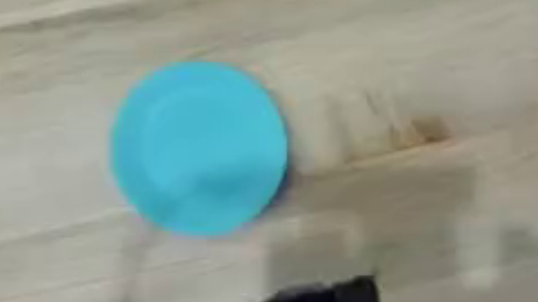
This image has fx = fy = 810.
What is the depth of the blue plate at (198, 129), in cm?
53.7
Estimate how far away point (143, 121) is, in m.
0.537
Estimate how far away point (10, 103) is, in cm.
53.5
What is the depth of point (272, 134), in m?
0.539
